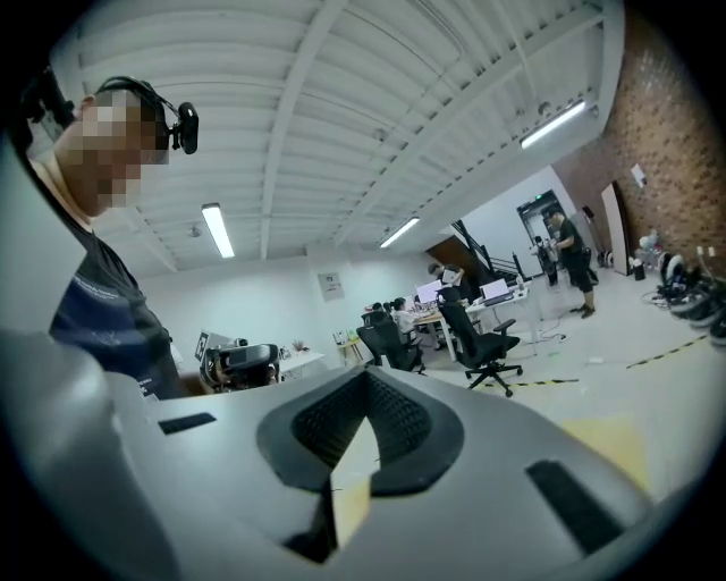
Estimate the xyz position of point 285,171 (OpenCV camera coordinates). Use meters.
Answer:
(-0.901, -1.313, 1.636)

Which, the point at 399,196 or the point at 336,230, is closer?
the point at 399,196

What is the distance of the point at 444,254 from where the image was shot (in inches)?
233.57

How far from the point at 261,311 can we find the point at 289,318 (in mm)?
525

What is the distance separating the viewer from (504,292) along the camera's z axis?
1.765m

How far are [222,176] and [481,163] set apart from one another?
373.0 cm

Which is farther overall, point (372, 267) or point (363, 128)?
point (372, 267)

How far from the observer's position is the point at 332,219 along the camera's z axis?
2963 mm

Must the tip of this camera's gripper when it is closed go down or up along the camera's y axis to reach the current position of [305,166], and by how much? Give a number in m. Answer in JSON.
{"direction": "up", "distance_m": 1.436}

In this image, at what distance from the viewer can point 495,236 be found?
568.6 cm

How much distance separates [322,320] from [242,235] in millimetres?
2074

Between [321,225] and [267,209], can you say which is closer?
[267,209]

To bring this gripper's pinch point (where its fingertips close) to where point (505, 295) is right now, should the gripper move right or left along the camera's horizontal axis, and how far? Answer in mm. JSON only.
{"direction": "right", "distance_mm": 1679}

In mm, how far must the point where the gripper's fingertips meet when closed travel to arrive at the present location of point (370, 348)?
1947

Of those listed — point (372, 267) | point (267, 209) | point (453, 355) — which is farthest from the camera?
point (372, 267)

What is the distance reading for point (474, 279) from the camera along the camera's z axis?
5541mm

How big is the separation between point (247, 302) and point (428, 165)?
3.705 metres

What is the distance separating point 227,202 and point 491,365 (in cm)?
354.2

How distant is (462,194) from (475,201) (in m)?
0.316

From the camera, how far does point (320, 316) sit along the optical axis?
324.9 centimetres

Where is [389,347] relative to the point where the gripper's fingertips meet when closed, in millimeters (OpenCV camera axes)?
(273, 590, 1635)

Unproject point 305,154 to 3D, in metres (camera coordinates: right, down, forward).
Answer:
(-0.628, -1.415, 1.514)

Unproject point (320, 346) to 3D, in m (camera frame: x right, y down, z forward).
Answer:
(-0.828, 1.124, 3.075)

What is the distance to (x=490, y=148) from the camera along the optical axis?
187.0cm

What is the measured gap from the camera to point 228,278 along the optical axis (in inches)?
103.41

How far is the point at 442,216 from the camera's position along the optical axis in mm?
3561

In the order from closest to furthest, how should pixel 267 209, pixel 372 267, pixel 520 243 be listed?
pixel 267 209 → pixel 372 267 → pixel 520 243
